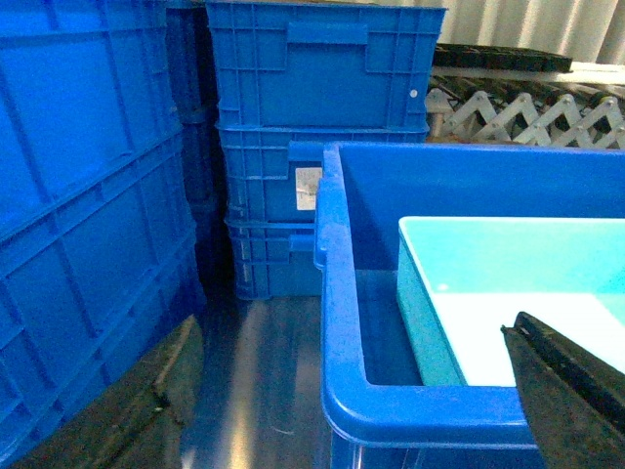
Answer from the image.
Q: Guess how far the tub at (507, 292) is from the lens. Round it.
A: Somewhere near 48cm.
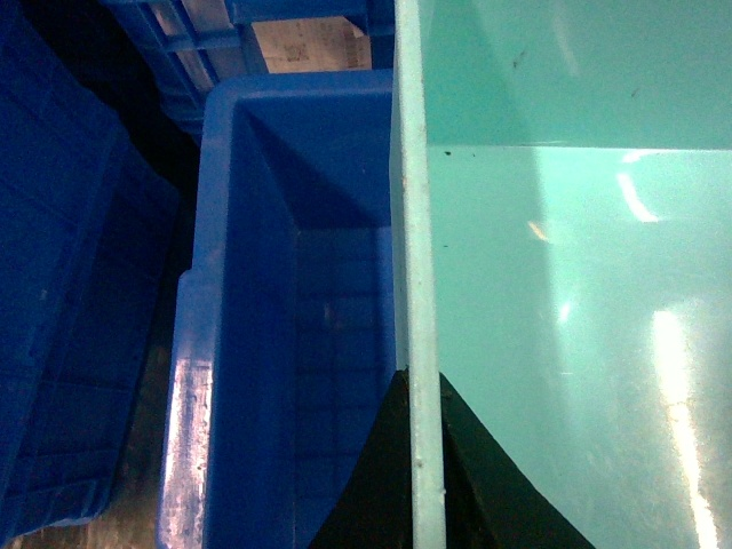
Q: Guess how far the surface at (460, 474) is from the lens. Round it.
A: Somewhere near 7cm.
